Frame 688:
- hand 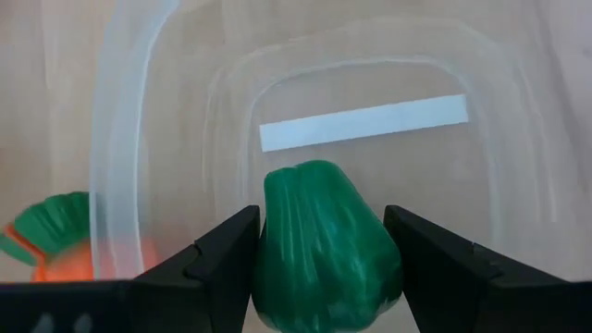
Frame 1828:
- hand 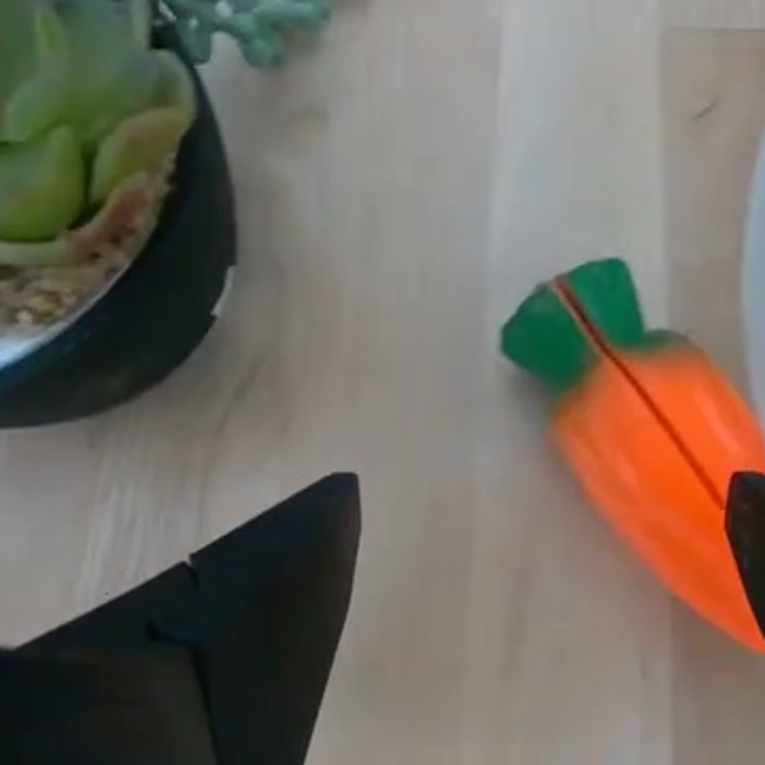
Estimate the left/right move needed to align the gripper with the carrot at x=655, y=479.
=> 0.9 inches to the right
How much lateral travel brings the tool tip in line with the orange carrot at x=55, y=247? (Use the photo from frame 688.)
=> 3.8 inches to the left
